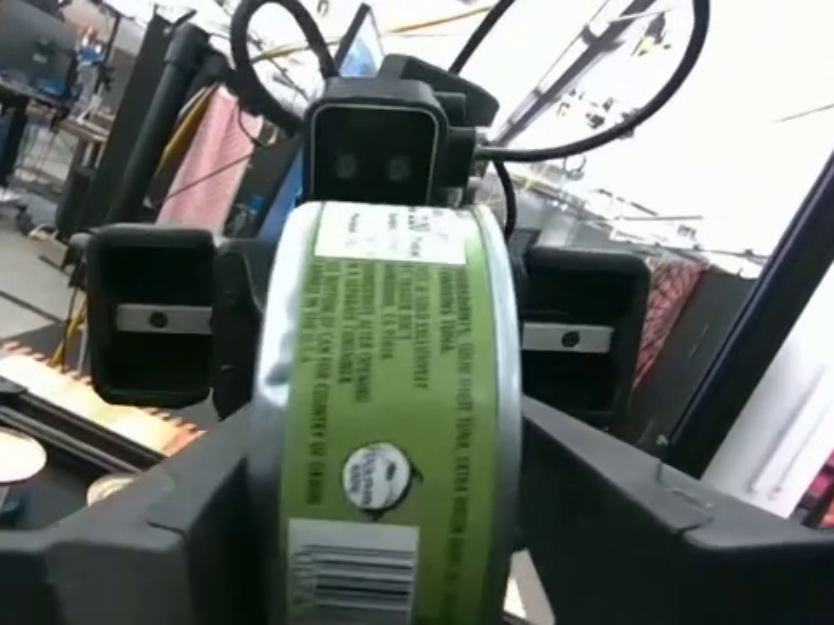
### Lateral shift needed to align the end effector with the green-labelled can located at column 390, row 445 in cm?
For the green-labelled can located at column 390, row 445: 0.4 centimeters to the left.

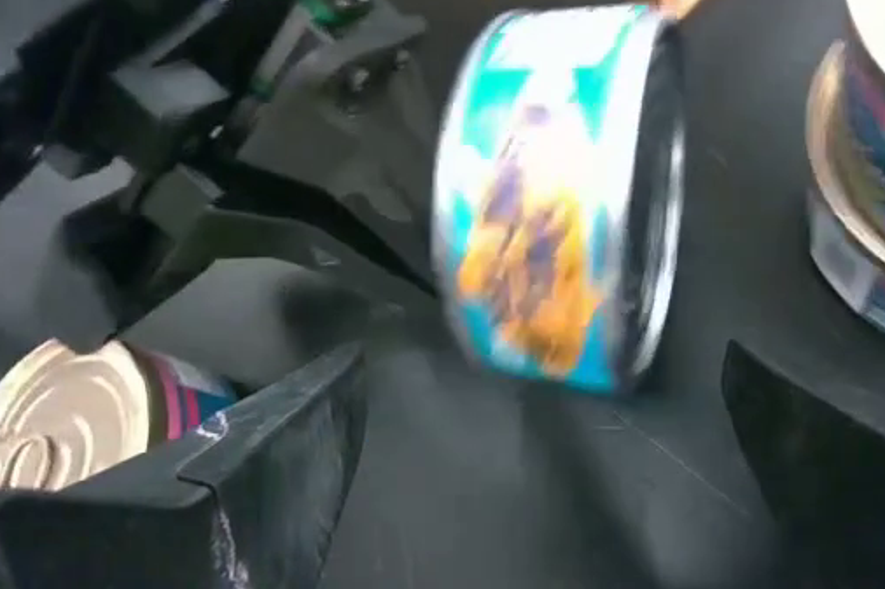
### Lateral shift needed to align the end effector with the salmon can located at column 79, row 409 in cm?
For the salmon can located at column 79, row 409: 14.3 centimeters to the left.

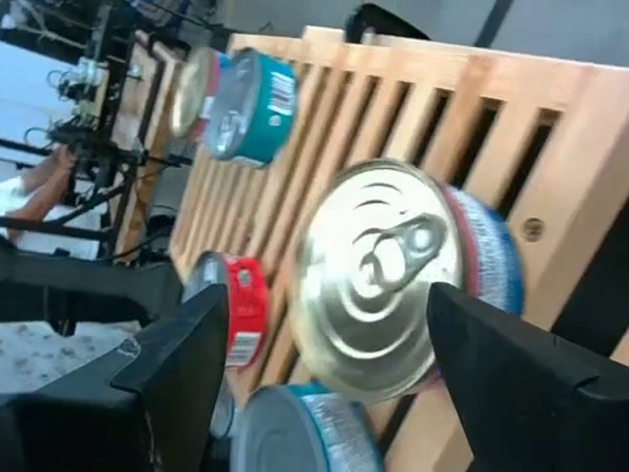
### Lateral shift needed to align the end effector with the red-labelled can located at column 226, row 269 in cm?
For the red-labelled can located at column 226, row 269: 5.9 centimeters to the left.

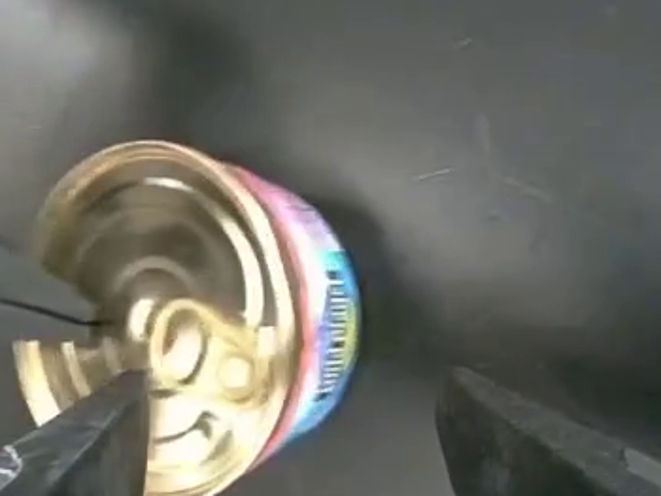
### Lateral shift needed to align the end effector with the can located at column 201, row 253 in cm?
For the can located at column 201, row 253: 2.2 centimeters to the left.

